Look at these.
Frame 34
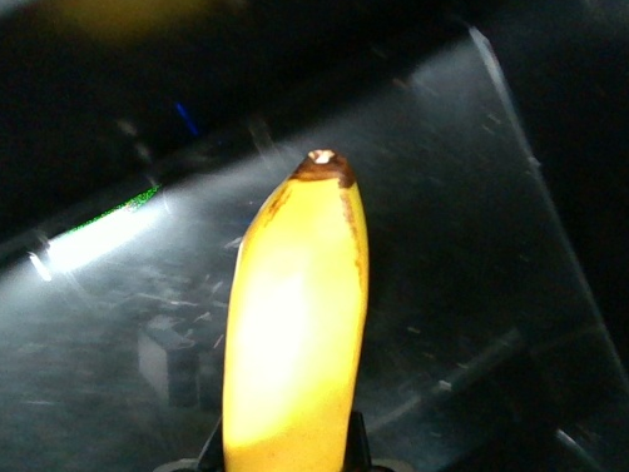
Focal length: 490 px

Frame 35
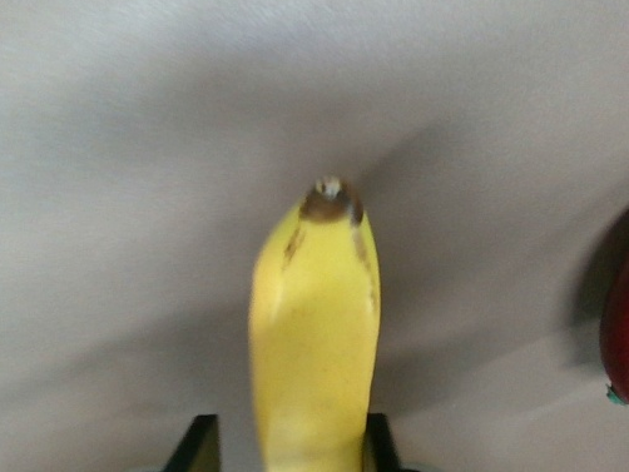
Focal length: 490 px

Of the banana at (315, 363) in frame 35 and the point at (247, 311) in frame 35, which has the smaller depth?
banana at (315, 363) in frame 35

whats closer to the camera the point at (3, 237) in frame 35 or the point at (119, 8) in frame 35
point at (119, 8) in frame 35

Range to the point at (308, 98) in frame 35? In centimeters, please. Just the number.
14.3

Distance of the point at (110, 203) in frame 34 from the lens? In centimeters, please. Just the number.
15.9

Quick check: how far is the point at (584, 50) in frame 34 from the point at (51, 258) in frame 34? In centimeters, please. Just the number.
17.4

